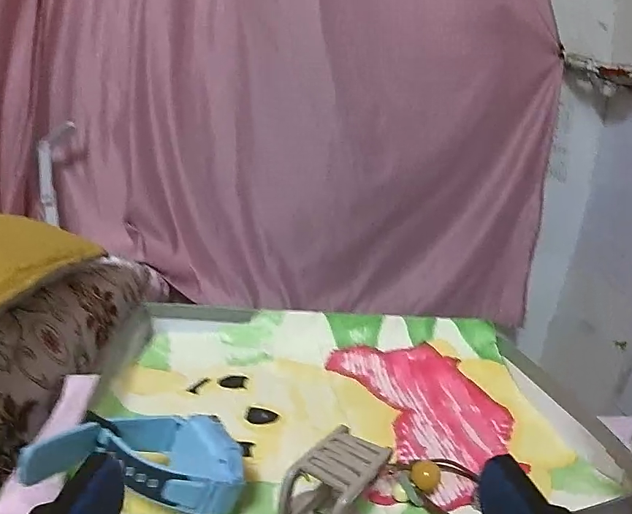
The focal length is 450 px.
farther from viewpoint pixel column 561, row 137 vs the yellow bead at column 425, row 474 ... pixel column 561, row 137
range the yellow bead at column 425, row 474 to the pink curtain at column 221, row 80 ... 46.8 in
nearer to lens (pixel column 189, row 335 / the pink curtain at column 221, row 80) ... pixel column 189, row 335
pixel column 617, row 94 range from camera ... 49.2 in
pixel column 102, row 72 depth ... 45.7 in
